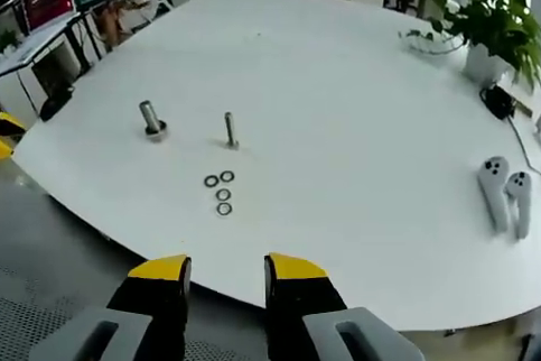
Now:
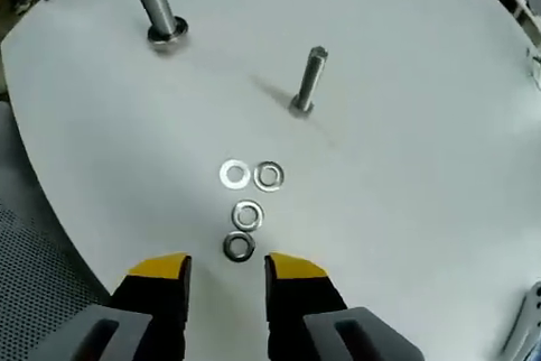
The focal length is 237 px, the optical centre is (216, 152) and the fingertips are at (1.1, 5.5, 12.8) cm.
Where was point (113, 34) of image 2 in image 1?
[118, 137]
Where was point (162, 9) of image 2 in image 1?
[153, 116]
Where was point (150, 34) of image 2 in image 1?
[147, 131]
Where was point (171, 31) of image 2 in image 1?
[158, 128]
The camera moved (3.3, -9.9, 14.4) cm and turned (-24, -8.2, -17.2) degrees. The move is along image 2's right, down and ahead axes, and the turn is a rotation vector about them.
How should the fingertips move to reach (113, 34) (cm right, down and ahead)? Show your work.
Match in image 1: (118, 137)
Lens distortion: too large to triangulate
Estimated depth ≈ 21.7 cm
Right of the camera ≈ -11.2 cm
Down from the camera ≈ -12.9 cm
From the fingertips = (right, down, depth) − fingertips = (-11.2, -12.9, 21.7) − (1.1, 5.5, 12.8) = (-12.3, -18.4, 8.9) cm
Between the fingers? no
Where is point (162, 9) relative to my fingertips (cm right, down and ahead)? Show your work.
Match in image 1: (153, 116)
Lens distortion: too large to triangulate
Estimated depth ≈ 15.5 cm
Right of the camera ≈ -4.1 cm
Down from the camera ≈ -11.0 cm
From the fingertips = (right, down, depth) − fingertips = (-4.1, -11.0, 15.5) − (1.1, 5.5, 12.8) = (-5.2, -16.5, 2.7) cm
Between the fingers? no
